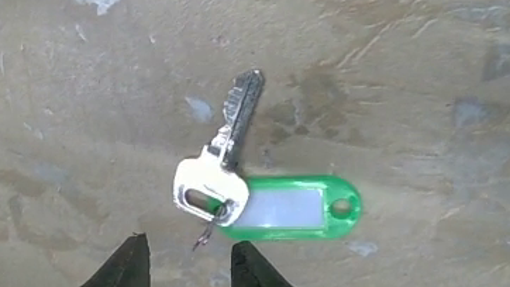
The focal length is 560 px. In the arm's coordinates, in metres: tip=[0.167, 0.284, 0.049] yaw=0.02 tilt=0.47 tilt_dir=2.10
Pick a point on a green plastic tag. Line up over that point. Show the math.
Green plastic tag: pixel (275, 207)
Where the gripper would land: (216, 194)
Error right in the picture ≈ 0.019 m
Error up in the picture ≈ -0.003 m
Picture right, in the arm's axes = (cos(yaw), sin(yaw)) = (cos(0.02), sin(0.02)) = (1.000, 0.020)
Picture up, in the arm's axes = (-sin(yaw), cos(yaw)) = (-0.020, 1.000)
Move = error right × picture right + error up × picture up = 0.019 × (1.000, 0.020) + (-0.003) × (-0.020, 1.000) = (0.019, -0.003) m
Target = tip + move = (0.167, 0.284) + (0.019, -0.003) = (0.186, 0.281) m
Distance to move = √(0.019² + (-0.003)²) = 0.019 m
Lined up before moving (within 0.02 m)? 0.019 < 0.02, so yes
